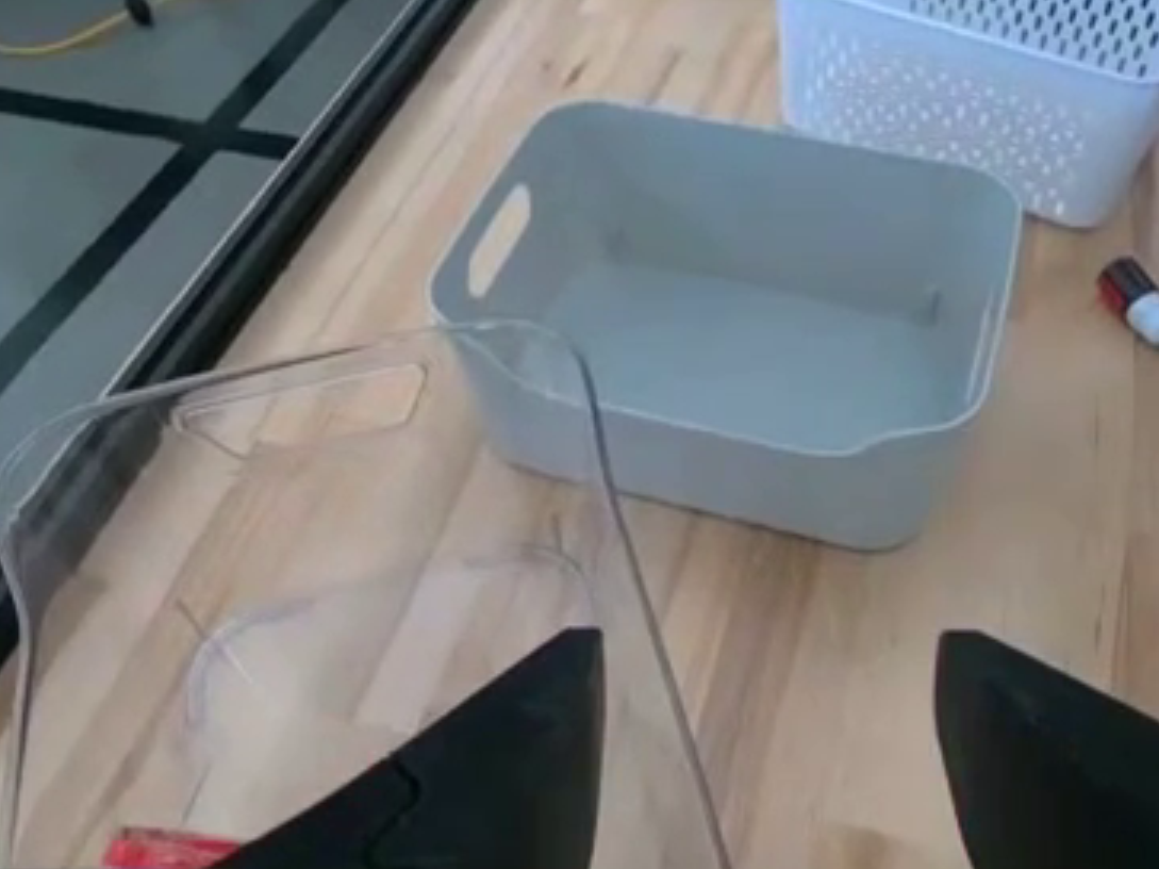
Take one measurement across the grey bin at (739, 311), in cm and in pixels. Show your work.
Real span ≈ 15.5 cm
Edge pixels: (669, 501), (761, 128)
Span in the image = √((761 − 669)² + (501 − 128)²) = 384 px
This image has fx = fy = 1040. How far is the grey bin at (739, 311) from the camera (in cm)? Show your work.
Depth = focal length × real span / span in the image = 1040 × 15.5 / 384 = 42.0 cm
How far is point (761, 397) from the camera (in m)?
0.431
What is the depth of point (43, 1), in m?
2.254
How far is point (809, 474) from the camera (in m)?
0.353
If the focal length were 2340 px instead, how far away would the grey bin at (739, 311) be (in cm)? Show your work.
Depth = focal length × real span / span in the image = 2340 × 15.5 / 384 = 94.5 cm
